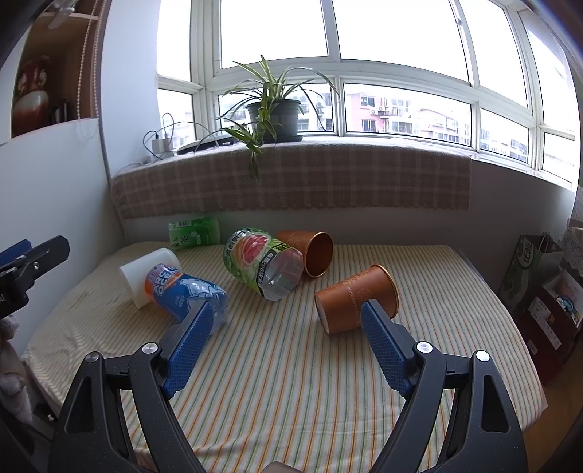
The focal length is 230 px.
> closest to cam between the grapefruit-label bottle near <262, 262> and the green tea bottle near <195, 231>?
The grapefruit-label bottle
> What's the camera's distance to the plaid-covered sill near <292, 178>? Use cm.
Approx. 43.3 centimeters
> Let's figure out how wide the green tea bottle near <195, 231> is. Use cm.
Approx. 5.8 centimeters
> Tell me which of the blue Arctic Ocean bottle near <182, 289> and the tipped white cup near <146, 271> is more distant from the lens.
The tipped white cup
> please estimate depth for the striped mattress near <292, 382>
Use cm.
Approx. 19.5 centimeters
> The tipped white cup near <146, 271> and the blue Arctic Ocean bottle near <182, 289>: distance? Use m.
Approx. 0.099 meters
